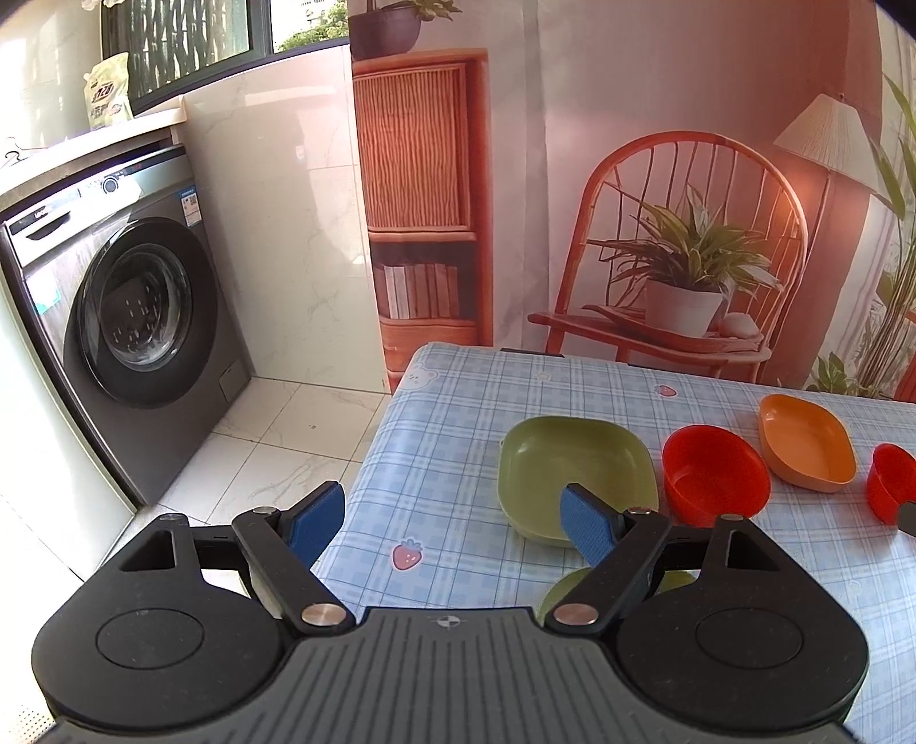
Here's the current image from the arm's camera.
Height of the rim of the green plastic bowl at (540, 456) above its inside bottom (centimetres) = 3
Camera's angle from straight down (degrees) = 55
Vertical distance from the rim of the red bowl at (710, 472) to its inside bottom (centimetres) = 4
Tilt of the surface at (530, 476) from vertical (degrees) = 71
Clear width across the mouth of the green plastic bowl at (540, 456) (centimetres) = 15
